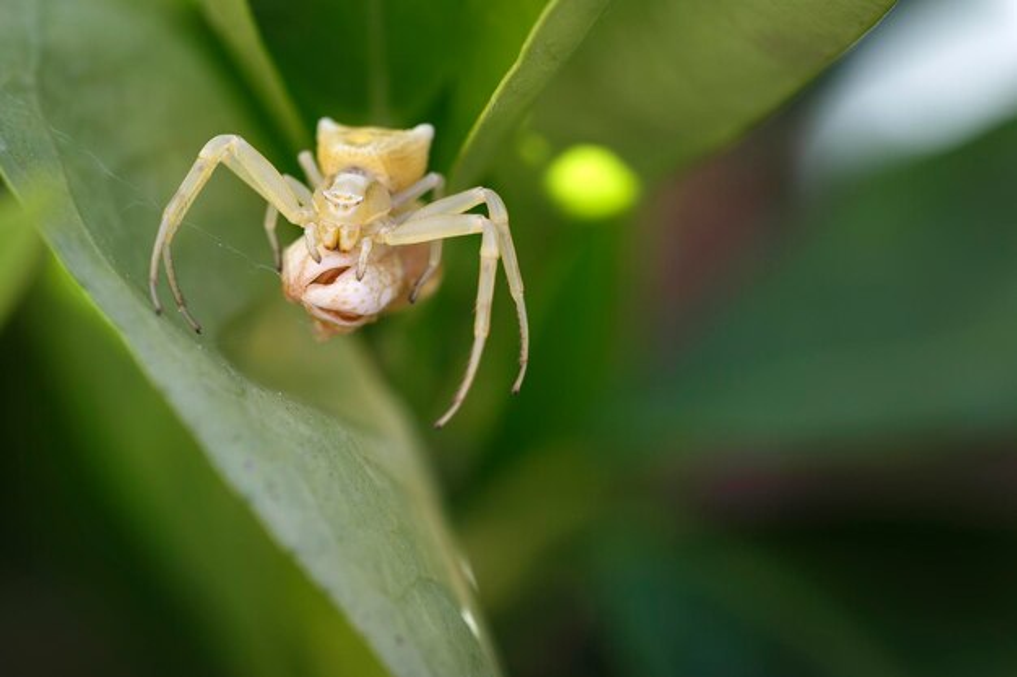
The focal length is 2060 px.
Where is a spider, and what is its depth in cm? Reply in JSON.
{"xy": [359, 231], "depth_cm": 9.0}
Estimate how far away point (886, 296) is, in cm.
10.7
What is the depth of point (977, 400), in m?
0.099
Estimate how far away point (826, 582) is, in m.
0.106
